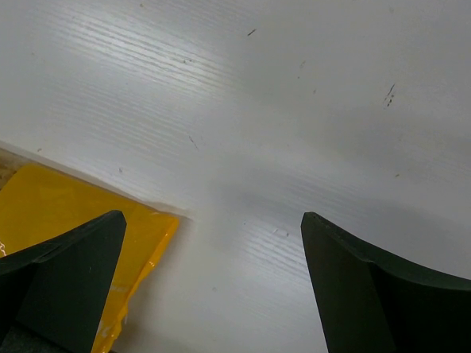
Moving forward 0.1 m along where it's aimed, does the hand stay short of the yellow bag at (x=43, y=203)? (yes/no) No.
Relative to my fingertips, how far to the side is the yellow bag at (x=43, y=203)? 14.6 cm to the left.
